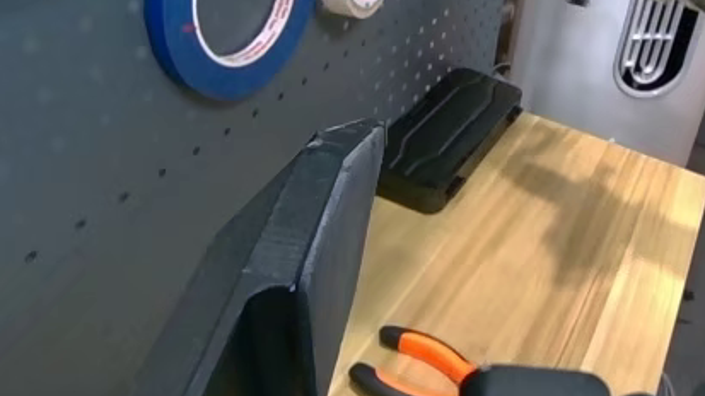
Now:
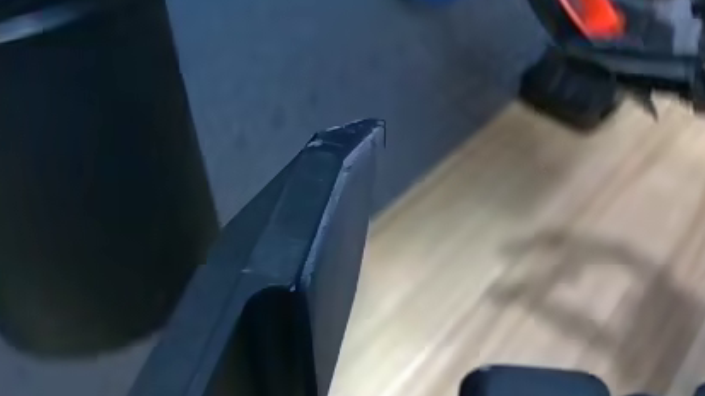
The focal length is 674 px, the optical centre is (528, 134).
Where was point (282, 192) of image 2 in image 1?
on the gripper
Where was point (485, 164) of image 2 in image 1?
hidden
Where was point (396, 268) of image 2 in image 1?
hidden
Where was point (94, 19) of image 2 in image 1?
out of view
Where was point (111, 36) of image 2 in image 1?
out of view
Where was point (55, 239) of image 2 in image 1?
out of view
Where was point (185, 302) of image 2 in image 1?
on the gripper
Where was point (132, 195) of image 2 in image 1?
out of view
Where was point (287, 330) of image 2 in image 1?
on the gripper
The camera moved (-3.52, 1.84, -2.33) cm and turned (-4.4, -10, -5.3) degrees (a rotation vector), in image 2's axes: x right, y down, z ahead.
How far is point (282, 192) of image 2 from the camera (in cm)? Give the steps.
In image 1: it moves with the camera, so can't triangulate
Depth by eye ≈ 9.3 cm
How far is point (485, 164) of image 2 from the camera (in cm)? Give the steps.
In image 1: hidden, so can't triangulate
Depth by eye ≈ 56.0 cm
